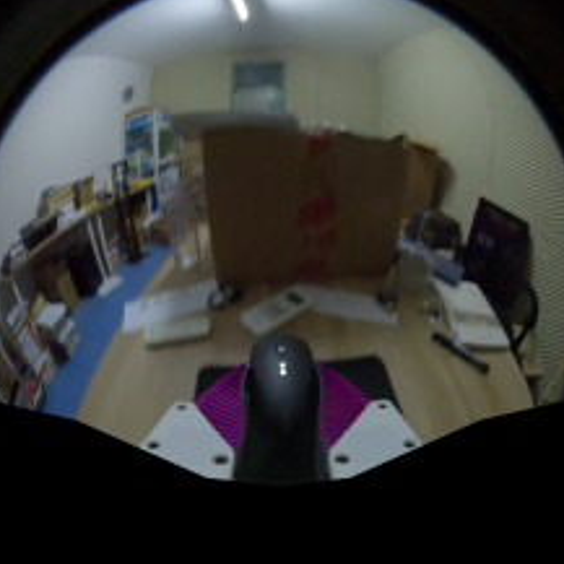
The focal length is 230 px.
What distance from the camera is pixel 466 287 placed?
17.89 inches

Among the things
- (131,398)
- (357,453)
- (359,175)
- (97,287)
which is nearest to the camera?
(357,453)

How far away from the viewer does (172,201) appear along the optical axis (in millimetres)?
436

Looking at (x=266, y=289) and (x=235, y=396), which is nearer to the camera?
(x=235, y=396)

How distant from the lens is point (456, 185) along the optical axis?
56.45 inches

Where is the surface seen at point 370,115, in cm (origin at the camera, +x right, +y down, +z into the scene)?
(144.9, -269.2, 272.4)

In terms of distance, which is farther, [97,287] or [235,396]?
[97,287]

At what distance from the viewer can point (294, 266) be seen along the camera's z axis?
46.2 cm

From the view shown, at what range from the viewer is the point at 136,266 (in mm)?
2071

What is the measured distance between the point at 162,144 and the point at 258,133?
3.360m

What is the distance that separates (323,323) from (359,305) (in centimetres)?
9.6

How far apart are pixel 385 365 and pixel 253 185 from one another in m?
0.359

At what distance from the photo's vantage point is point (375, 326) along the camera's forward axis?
37.6cm

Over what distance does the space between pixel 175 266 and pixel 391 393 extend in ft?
1.814

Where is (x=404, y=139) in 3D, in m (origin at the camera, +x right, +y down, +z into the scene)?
(1.088, -1.259, 1.486)

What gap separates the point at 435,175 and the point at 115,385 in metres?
2.470

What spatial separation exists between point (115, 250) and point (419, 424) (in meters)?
2.859

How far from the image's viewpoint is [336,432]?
77 mm

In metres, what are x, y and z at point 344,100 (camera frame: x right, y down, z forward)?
(1.009, -2.889, 2.624)

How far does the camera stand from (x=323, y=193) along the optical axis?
1.261 feet

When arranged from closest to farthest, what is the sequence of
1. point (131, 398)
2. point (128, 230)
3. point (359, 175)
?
point (131, 398) < point (359, 175) < point (128, 230)

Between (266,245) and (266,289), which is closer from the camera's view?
(266,245)

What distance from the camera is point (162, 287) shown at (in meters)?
0.466
